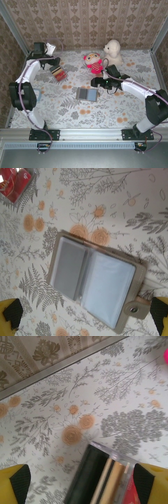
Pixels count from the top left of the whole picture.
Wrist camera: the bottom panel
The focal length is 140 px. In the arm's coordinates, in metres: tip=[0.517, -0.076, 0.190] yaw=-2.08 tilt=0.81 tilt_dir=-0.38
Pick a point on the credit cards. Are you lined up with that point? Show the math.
Credit cards: at (106, 482)
Going straight down, the gripper lands at: (91, 470)
Offset right in the image ~ 0.020 m
Offset up in the image ~ -0.017 m
Image right, in the arm's axes = (cos(yaw), sin(yaw)) = (cos(-2.08), sin(-2.08)) = (-0.487, -0.873)
Image up, in the arm's axes = (-sin(yaw), cos(yaw)) = (0.873, -0.487)
Move = offset right * image right + offset up * image up = 0.020 * (-0.487, -0.873) + (-0.017) * (0.873, -0.487) = (-0.025, -0.009) m
Goal = tip + move = (0.517, -0.076) + (-0.025, -0.009) = (0.492, -0.085) m
Length of the move = sqrt((-0.025)**2 + (-0.009)**2) = 0.027 m
Lined up (within 0.02 m)? 0.027 >= 0.02, so no
